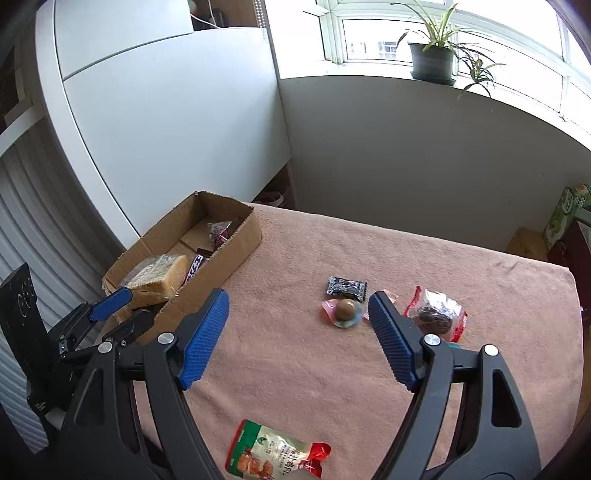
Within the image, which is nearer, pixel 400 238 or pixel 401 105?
pixel 400 238

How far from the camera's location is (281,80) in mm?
641

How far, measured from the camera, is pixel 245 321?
0.887ft

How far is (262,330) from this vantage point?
261 mm

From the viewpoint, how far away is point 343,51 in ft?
3.353

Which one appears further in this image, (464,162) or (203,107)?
(464,162)

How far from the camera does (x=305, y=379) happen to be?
0.209 meters

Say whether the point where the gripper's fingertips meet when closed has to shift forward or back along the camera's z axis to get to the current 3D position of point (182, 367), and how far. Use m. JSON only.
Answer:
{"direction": "back", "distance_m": 0.068}

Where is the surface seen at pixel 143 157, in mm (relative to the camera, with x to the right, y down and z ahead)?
(-285, -140, 335)

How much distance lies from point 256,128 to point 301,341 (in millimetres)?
598

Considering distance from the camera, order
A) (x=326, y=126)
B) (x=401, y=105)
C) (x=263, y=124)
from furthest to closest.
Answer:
(x=326, y=126) > (x=263, y=124) > (x=401, y=105)

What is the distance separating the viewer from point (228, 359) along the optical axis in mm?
233

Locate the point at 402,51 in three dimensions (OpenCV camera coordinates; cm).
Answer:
(61.7, -106.0, 90.1)

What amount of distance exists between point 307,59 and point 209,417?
3.651 ft

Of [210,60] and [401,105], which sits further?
[401,105]

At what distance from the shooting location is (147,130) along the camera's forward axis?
0.326m

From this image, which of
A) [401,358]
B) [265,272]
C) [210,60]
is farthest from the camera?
[210,60]

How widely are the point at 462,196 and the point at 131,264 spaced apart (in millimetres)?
936

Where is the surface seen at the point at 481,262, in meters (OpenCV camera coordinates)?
(0.285, 0.047, 0.264)

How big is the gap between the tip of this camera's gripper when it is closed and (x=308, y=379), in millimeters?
146

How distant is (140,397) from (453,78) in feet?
3.257

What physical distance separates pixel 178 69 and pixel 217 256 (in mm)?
399

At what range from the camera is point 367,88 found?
0.555 m

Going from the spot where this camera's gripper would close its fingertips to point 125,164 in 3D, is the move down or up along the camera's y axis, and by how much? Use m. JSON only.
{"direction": "up", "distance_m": 0.157}

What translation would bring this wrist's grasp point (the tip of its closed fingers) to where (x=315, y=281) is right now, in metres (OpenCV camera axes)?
(0.024, 0.029, 0.173)

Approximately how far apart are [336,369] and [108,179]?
1.440 feet

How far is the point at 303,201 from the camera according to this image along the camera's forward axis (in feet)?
3.215
